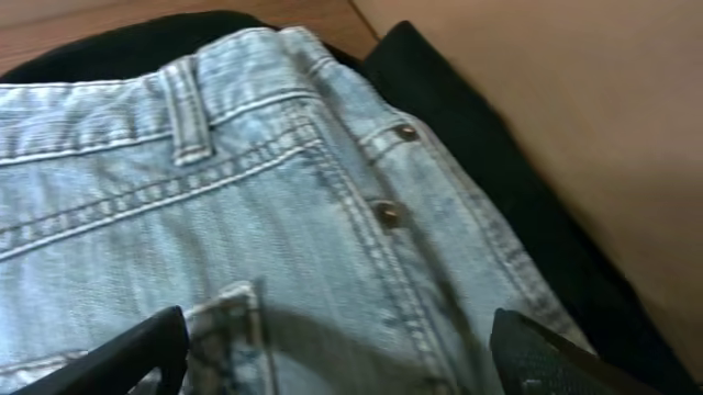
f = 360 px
(1) In the approach direction, what's the distance between the fingertips and the denim?
Options: 51 mm | 105 mm
Solution: 51 mm
(2) What's the horizontal offset of the denim from the tool tip in this view?
Options: 55 mm right | 55 mm left
Solution: 55 mm left
(3) The gripper must shift which way to line up with the waistband, left or right?
Options: left | right
Solution: left
(4) Suppose you drive the end effector forward by 28 mm. Would you still come up short of the waistband?
Options: No | Yes
Solution: Yes
